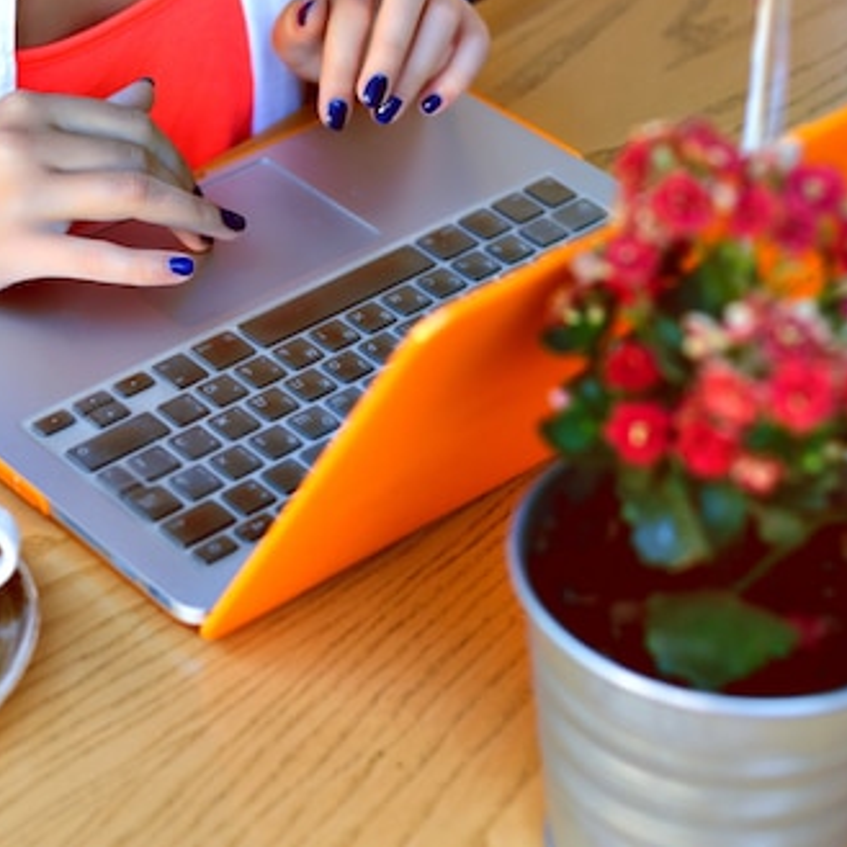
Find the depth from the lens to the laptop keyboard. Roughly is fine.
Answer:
approx. 119 cm
